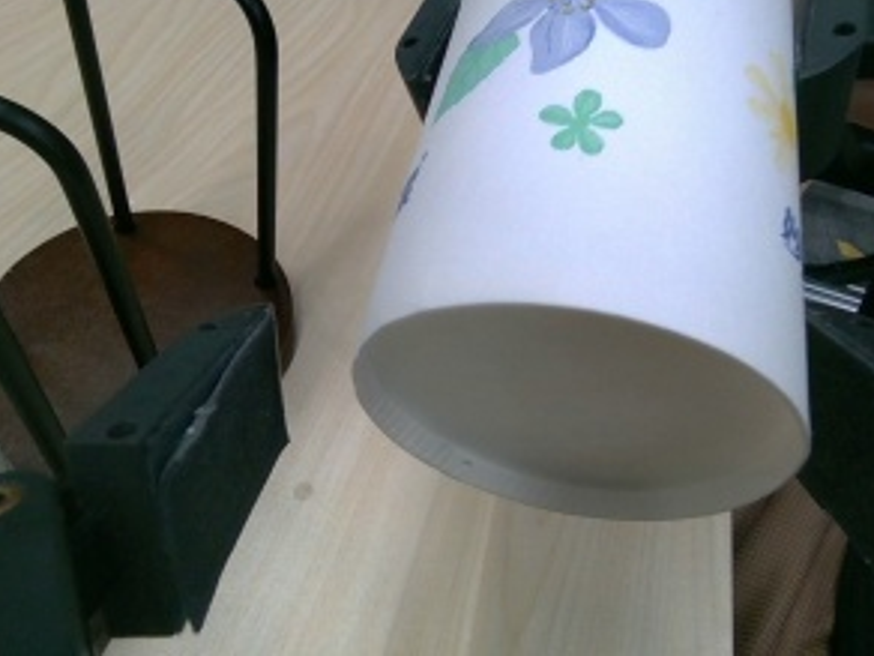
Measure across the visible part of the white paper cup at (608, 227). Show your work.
True size ≈ 4.7 cm
Edge pixels: (396, 227), (797, 227)
Size in pixels = 797 − 396 = 401 px
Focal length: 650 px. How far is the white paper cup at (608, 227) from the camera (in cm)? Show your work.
Distance = focal length × true size / size in pixels = 650 × 4.7 / 401 = 7.6 cm
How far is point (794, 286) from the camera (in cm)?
7.3
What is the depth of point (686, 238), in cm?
6.6
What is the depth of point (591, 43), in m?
0.08
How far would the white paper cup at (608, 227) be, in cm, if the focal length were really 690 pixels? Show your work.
Distance = focal length × true size / size in pixels = 690 × 4.7 / 401 = 8.1 cm
